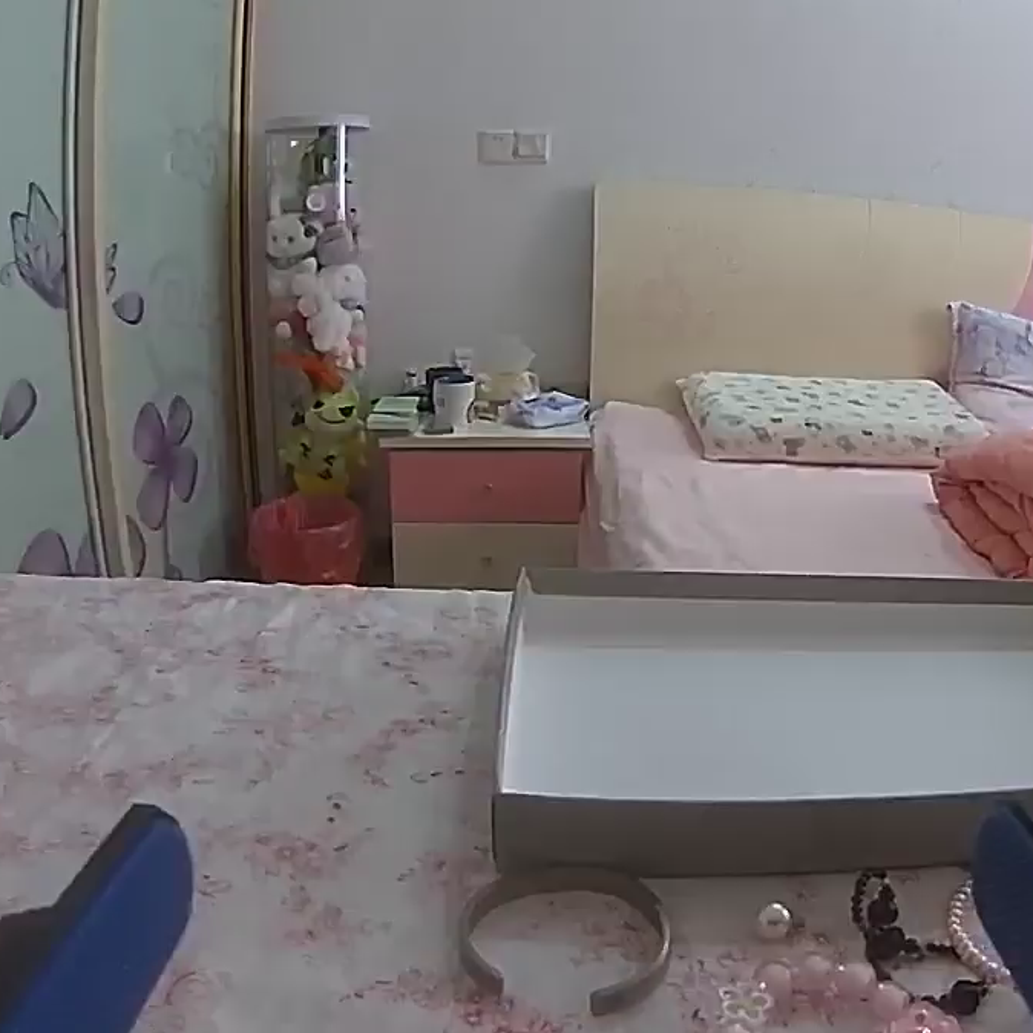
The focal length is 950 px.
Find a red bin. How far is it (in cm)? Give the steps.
Pixel: (308, 535)
Opposite edges: (247, 538), (364, 538)
Apparent span = 364 − 247 = 117 px
True span ≈ 26.5 cm
Depth = focal length × true span ÷ apparent span = 950 × 26.5 ÷ 117 = 215.2 cm
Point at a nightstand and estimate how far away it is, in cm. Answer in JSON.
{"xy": [485, 489], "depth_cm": 209.2}
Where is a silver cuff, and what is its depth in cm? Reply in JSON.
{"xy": [564, 929], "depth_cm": 29.2}
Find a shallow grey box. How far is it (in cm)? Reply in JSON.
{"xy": [875, 806], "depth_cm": 30.5}
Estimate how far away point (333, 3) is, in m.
2.01
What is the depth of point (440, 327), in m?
2.31
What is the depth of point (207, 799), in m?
0.34
